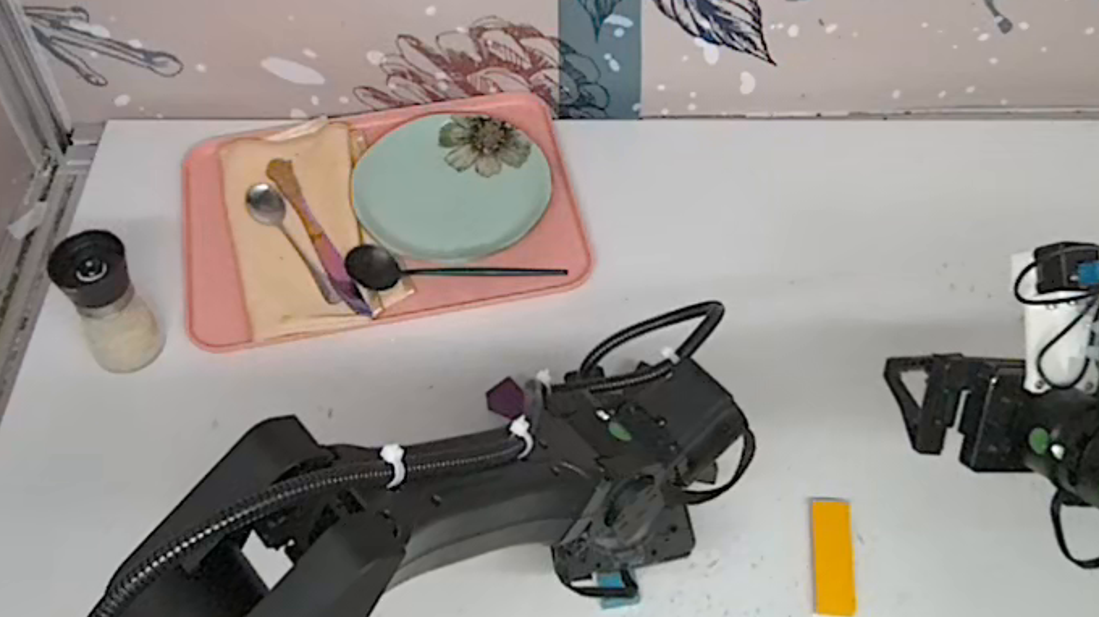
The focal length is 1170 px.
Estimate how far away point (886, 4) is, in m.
1.174
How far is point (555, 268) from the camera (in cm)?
110.4
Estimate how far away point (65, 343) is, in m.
1.057
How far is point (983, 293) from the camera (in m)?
1.092
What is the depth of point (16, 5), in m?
1.148
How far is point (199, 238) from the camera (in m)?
1.137
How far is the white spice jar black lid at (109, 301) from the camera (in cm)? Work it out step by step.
True span ≈ 14.2 cm
Edges: (71, 232), (147, 370)
Span in pixels = √((147 − 71)² + (370 − 232)²) = 158 px
Distance = focal length × true span ÷ span in pixels = 1170 × 14.2 ÷ 158 = 105.2 cm
